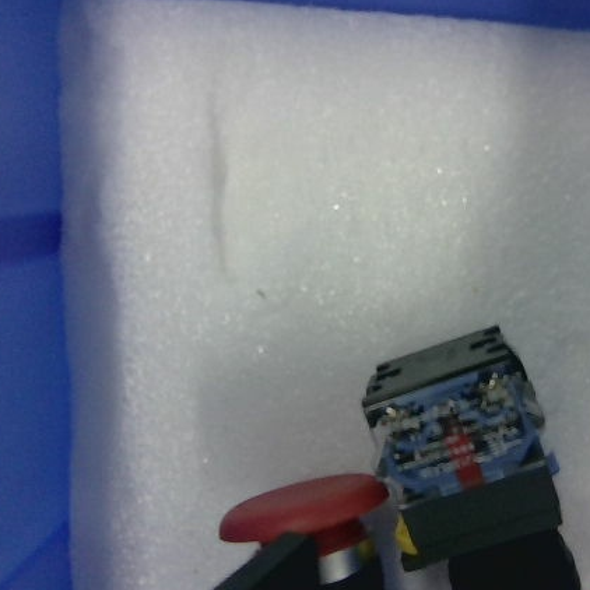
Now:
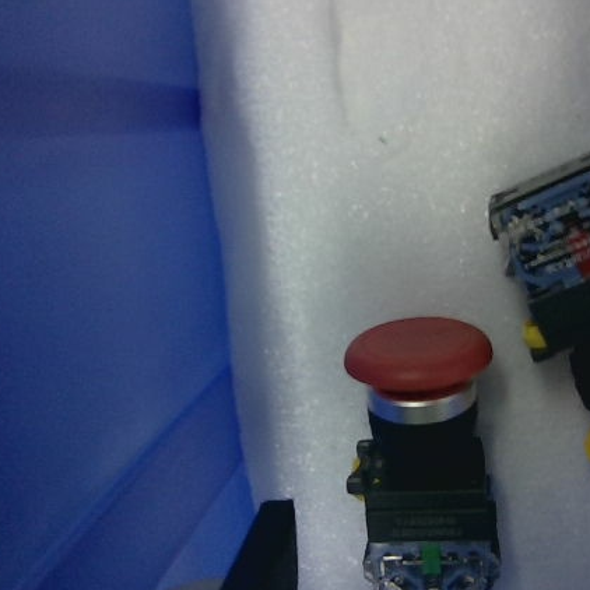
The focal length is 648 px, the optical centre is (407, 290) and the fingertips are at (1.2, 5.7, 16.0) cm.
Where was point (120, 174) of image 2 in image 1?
out of view
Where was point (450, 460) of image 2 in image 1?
out of view
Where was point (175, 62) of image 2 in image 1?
[33, 184]
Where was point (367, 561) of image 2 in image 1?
out of view
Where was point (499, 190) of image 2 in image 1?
[385, 360]
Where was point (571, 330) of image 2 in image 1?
[446, 542]
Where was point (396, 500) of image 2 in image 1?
out of view
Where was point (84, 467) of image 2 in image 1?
out of view
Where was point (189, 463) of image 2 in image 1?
out of view
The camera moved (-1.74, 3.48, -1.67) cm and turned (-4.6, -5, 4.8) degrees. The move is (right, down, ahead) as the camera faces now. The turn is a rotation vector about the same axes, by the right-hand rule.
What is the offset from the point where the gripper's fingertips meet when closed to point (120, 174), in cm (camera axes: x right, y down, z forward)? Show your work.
Match in image 1: out of view, so can't triangulate
Estimated depth ≈ 16.2 cm
Right of the camera = (x − centre x) × depth / focal length = (120 − 407) × 16.2 / 648 = -7.2 cm
Down from the camera = (y − centre y) × depth / focal length = (174 − 290) × 16.2 / 648 = -2.9 cm
Offset = (right, down, depth) − fingertips = (-7.2, -2.9, 16.2) − (1.2, 5.7, 16.0) = (-8.4, -8.6, 0.2) cm
Would closing now pinch that exact spot? no
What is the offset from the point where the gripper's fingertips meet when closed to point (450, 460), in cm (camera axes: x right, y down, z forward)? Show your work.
Match in image 1: out of view, so can't triangulate
Estimated depth ≈ 18.6 cm
Right of the camera = (x − centre x) × depth / focal length = (450 − 407) × 18.6 / 648 = 1.2 cm
Down from the camera = (y − centre y) × depth / focal length = (460 − 290) × 18.6 / 648 = 4.9 cm
Offset = (right, down, depth) − fingertips = (1.2, 4.9, 18.6) − (1.2, 5.7, 16.0) = (0.0, -0.8, 2.6) cm
Would closing now pinch that exact spot? no
